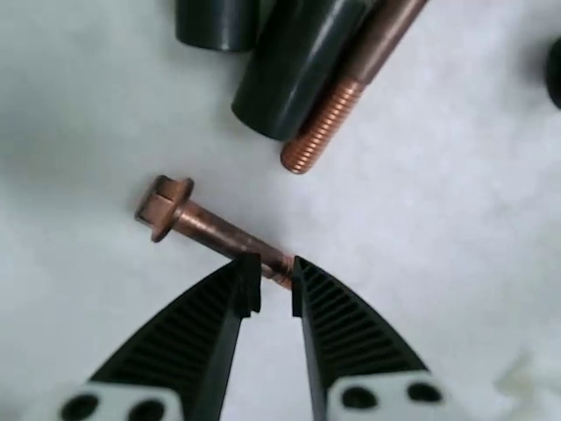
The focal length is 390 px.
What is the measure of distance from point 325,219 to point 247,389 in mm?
90

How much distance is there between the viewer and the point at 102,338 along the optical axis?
0.158m

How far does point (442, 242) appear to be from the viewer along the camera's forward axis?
0.130m

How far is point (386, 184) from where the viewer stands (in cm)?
12.0

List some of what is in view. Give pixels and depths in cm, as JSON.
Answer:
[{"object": "copper bolt", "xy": [206, 226], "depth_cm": 12.1}]

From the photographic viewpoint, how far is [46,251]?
0.138 metres

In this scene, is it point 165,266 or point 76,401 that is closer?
point 76,401

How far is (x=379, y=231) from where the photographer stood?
12.8cm

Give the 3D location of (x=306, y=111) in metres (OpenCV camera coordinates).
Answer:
(0.006, -0.025, 0.099)

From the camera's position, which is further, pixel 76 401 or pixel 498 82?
pixel 498 82

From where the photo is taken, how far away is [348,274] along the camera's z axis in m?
0.138

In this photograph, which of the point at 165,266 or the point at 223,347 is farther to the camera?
the point at 165,266

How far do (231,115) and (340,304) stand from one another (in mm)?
60

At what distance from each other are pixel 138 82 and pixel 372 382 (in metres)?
0.094

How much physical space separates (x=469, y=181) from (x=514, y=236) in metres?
0.027

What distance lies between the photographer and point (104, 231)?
0.437 feet

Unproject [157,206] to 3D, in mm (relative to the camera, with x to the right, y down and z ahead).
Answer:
(-37, -1, 118)

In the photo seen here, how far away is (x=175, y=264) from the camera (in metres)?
0.139
